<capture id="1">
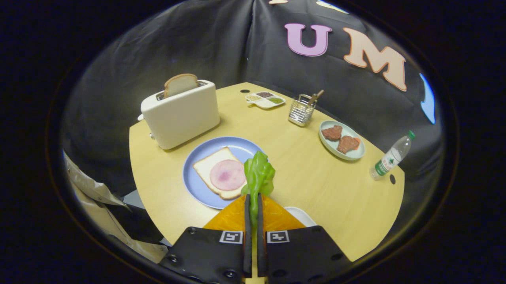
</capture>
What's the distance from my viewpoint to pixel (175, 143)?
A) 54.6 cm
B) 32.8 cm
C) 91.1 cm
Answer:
B
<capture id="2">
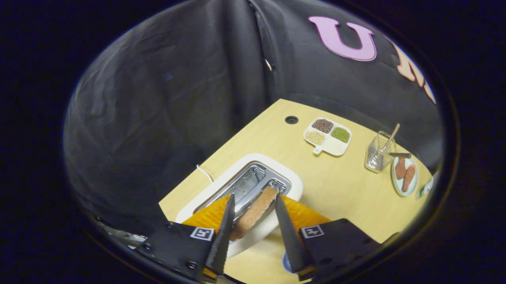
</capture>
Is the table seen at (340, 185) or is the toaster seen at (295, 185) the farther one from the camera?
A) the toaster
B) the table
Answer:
B
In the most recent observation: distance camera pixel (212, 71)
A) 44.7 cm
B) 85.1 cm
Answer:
A
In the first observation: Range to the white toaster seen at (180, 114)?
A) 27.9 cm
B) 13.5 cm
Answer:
A
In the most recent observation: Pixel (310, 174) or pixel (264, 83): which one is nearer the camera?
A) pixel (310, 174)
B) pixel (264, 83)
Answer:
A
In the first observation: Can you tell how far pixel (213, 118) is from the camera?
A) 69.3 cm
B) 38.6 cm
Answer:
B
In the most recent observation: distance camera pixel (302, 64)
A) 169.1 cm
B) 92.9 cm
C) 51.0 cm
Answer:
C
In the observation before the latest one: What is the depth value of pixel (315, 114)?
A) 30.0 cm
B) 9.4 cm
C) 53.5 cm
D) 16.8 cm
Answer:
C
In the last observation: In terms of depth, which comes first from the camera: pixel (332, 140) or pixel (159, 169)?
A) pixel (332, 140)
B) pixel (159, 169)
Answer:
A
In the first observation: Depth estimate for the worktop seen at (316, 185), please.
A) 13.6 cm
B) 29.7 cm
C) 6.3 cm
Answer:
B
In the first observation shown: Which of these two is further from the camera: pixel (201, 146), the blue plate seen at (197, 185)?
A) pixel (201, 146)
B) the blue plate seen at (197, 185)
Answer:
A
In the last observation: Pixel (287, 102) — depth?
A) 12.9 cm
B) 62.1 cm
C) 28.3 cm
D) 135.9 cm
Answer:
B
